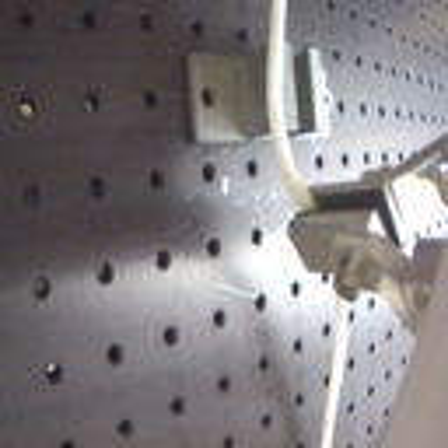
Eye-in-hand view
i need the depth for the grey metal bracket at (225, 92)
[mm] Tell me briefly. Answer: That's 158 millimetres.
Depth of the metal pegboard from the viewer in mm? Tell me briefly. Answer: 145 millimetres, roughly.
